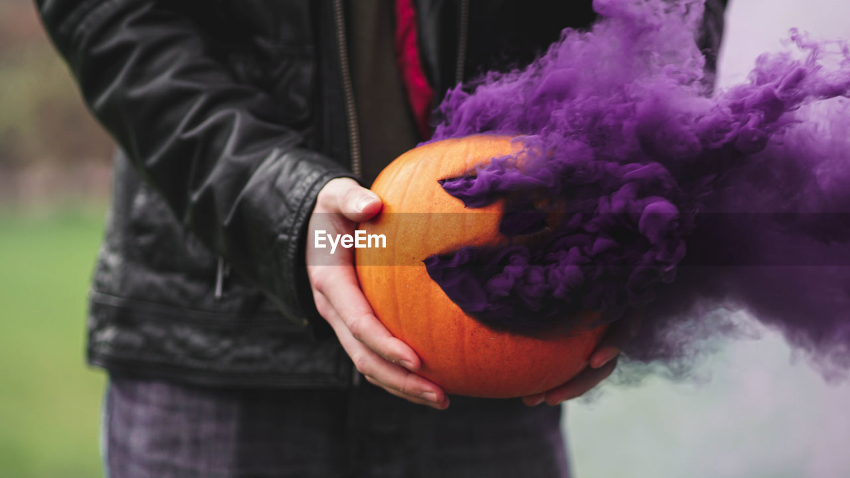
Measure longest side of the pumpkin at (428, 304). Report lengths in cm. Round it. 22cm
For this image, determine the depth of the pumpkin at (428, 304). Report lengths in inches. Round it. 31in
